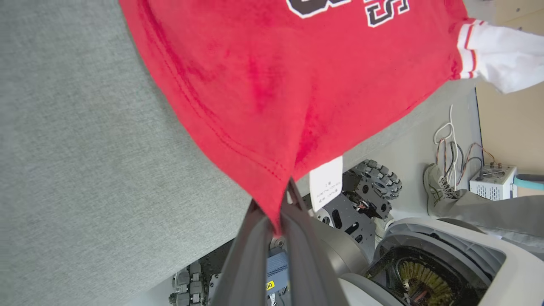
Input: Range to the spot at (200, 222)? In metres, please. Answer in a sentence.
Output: From the viewpoint of this photo, the spot at (200, 222) is 0.169 meters away.
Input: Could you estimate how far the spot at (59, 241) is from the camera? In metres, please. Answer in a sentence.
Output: The camera's distance to the spot at (59, 241) comes out to 0.126 meters.
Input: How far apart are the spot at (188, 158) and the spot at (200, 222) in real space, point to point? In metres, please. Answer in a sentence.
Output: The distance of the spot at (188, 158) from the spot at (200, 222) is about 0.055 meters.
